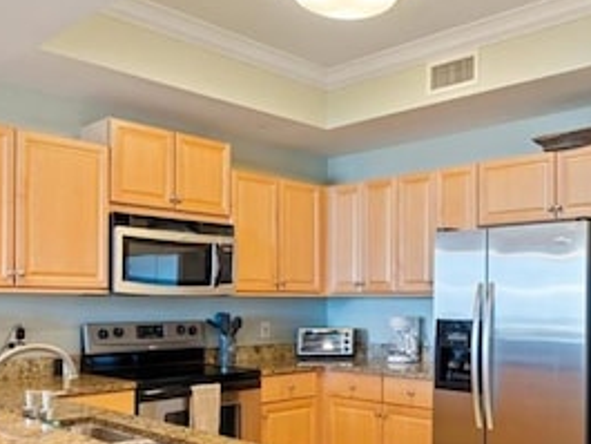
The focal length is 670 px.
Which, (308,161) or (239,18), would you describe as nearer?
(239,18)

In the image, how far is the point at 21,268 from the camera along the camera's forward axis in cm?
336

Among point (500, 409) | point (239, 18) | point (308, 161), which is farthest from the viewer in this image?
point (308, 161)

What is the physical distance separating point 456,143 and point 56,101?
2.33m

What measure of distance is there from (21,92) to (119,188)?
0.68 m

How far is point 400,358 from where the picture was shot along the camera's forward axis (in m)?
4.16

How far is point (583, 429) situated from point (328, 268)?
7.25 ft

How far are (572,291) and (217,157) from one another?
216cm

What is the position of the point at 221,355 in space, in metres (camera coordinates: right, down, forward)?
(-0.44, 0.85, 4.27)

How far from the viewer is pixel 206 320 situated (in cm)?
434

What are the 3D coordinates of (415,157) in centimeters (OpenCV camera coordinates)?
(84, -43, 457)

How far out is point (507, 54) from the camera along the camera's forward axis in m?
3.37

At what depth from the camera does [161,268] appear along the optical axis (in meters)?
3.74

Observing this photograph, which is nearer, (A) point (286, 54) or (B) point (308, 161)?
(A) point (286, 54)

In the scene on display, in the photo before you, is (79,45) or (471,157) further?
(471,157)

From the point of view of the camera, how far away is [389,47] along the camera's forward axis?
381cm

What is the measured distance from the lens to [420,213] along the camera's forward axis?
158 inches

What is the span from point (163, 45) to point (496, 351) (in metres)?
2.25

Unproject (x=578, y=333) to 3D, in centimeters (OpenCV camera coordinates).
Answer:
(124, 49, 276)

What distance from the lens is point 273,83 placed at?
160 inches

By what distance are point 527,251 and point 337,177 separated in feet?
7.38

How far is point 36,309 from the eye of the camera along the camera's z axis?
3.71 metres

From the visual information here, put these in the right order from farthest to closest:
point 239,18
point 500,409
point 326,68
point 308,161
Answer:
point 308,161
point 326,68
point 239,18
point 500,409
